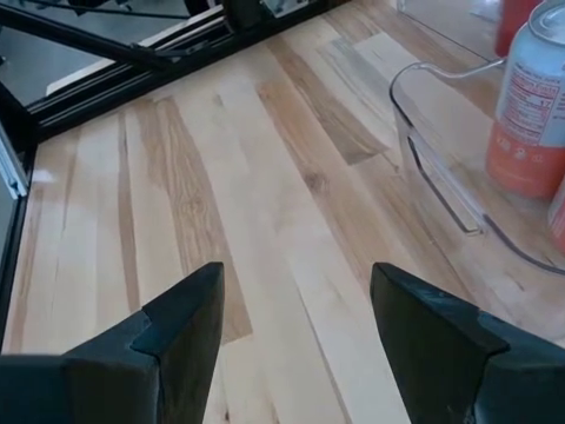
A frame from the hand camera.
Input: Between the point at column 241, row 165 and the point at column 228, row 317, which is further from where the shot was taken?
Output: The point at column 241, row 165
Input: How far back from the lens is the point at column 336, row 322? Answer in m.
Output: About 0.274 m
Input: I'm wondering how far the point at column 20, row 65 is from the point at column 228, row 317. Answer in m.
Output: About 3.711 m
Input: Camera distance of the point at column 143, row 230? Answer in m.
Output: About 0.380 m
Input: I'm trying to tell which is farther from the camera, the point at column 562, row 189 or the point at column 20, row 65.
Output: The point at column 20, row 65
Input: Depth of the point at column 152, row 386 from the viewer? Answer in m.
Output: About 0.056 m
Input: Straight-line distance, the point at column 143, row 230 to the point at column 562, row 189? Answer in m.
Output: About 0.343 m
